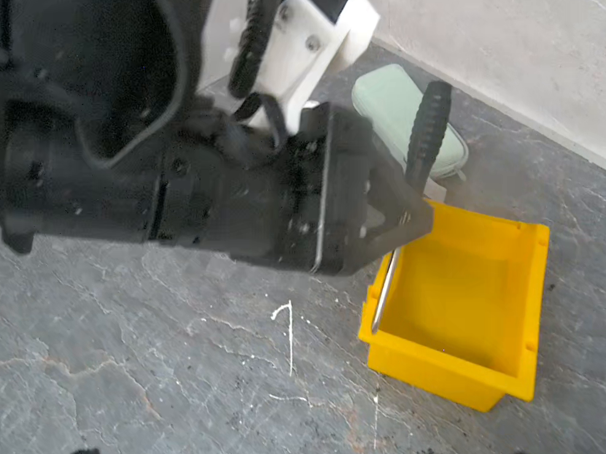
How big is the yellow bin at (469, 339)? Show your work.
Real size ≈ 16.0 cm
Edges: (439, 395), (477, 214)
Size in the image = √((477 - 439)² + (395 - 214)²) = 185 px
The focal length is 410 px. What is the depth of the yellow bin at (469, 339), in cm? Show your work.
Depth = focal length · real size / size in the image = 410 · 16.0 / 185 = 35.5 cm
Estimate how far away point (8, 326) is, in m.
0.422
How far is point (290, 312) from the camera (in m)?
0.403
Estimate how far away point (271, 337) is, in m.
0.391
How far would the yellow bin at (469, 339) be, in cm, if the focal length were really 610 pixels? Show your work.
Depth = focal length · real size / size in the image = 610 · 16.0 / 185 = 52.8 cm
